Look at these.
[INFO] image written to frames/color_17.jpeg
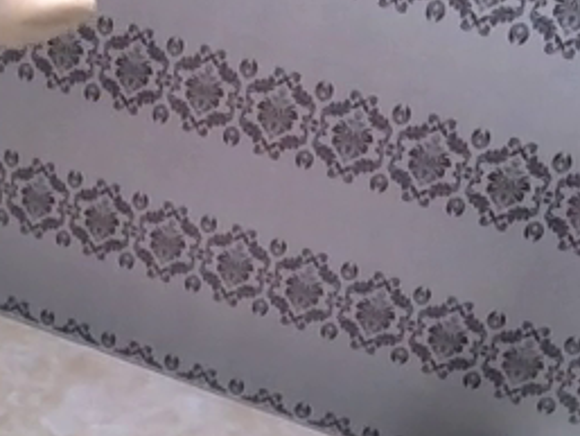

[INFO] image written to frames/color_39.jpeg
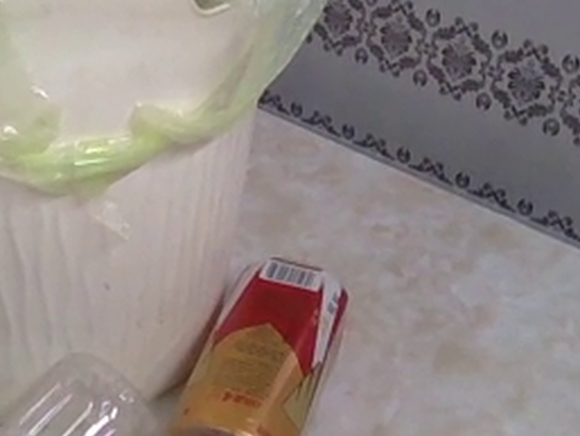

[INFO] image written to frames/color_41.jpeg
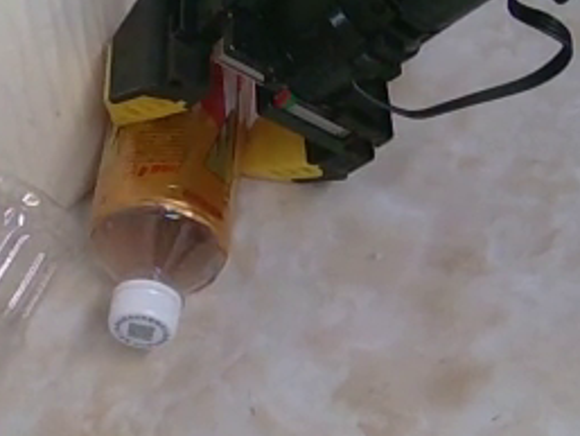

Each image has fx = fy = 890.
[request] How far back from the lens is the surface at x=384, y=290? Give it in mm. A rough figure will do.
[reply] About 428 mm
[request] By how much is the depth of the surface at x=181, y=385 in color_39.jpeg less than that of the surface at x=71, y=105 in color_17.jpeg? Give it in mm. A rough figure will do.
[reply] 185 mm
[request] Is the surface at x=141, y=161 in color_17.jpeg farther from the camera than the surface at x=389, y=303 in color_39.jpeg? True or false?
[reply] True
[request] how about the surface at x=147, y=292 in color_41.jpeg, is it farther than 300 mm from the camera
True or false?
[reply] True
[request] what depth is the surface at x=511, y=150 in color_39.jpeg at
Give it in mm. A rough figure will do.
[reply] About 764 mm
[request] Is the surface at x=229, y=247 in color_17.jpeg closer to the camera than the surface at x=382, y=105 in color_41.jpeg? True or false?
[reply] False
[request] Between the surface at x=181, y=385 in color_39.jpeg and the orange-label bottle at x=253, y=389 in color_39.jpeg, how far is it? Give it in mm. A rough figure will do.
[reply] About 97 mm
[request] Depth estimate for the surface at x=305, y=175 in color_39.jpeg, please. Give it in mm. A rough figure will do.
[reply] About 724 mm
